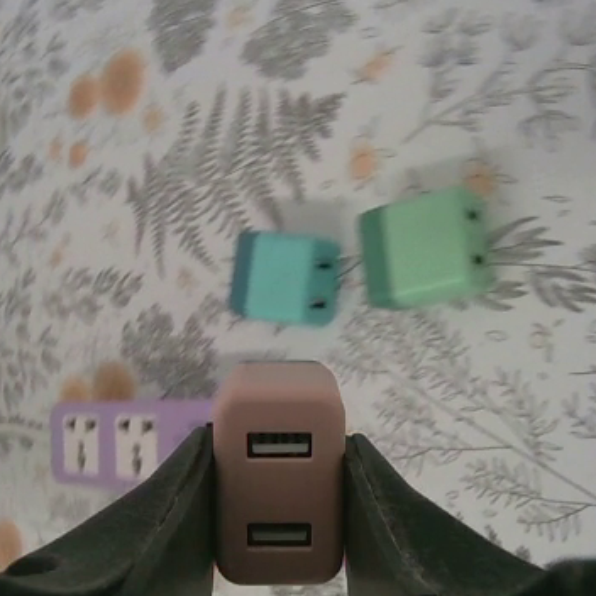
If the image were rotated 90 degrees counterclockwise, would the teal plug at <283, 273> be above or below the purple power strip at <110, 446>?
Above

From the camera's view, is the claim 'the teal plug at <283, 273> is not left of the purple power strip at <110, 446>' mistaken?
No

